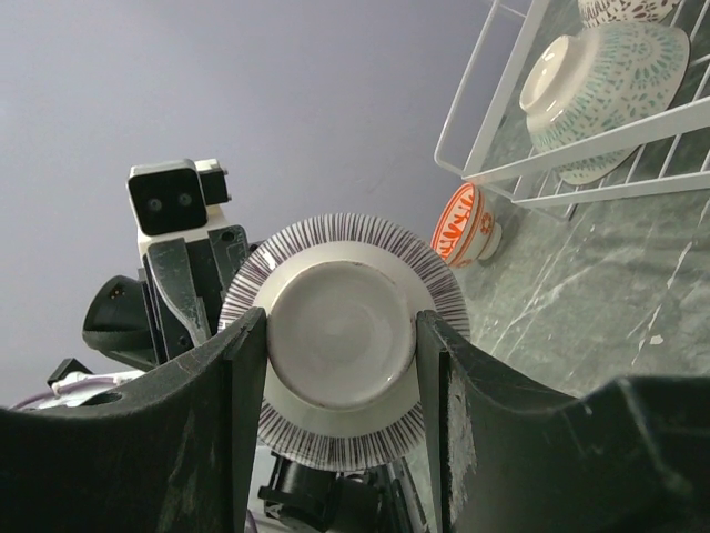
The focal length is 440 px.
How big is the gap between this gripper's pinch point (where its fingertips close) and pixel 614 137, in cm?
14.5

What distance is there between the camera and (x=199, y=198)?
0.919 ft

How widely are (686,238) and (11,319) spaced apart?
37.26 inches

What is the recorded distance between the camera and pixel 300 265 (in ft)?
0.49

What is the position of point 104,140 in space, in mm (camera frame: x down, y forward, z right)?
(-207, 731, -437)

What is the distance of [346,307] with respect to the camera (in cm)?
14.2

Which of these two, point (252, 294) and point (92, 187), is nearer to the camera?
point (252, 294)

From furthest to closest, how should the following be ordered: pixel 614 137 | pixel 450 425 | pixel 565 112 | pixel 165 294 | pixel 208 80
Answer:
pixel 208 80 → pixel 565 112 → pixel 165 294 → pixel 614 137 → pixel 450 425

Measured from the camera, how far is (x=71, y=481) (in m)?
0.05

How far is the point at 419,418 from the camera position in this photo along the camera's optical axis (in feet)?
0.48

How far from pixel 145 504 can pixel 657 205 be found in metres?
0.35

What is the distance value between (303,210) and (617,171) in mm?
555

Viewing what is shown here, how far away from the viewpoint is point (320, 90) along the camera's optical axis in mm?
755

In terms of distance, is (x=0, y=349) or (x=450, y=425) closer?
(x=450, y=425)

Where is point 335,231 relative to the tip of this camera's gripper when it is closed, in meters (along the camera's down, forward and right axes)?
(-0.028, 0.008, -0.007)

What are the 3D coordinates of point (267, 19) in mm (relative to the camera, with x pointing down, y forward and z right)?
(-414, 735, -162)

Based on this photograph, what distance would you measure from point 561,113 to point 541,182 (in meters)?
0.20

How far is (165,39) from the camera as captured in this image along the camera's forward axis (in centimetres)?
72.3

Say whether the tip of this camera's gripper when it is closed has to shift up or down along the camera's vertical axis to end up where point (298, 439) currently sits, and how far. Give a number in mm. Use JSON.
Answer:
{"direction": "down", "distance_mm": 43}

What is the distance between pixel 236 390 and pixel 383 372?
4.9 cm

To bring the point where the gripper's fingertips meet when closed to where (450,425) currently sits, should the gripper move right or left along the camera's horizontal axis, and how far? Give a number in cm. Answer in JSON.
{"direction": "right", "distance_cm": 2.3}

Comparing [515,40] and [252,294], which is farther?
[515,40]

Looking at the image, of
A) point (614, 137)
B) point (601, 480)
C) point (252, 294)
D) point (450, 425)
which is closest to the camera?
point (601, 480)

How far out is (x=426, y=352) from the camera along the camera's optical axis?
0.13 metres

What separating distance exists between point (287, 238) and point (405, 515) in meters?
0.43

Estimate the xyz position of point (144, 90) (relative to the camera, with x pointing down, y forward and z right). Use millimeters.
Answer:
(-291, 728, -368)

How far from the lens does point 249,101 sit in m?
0.75
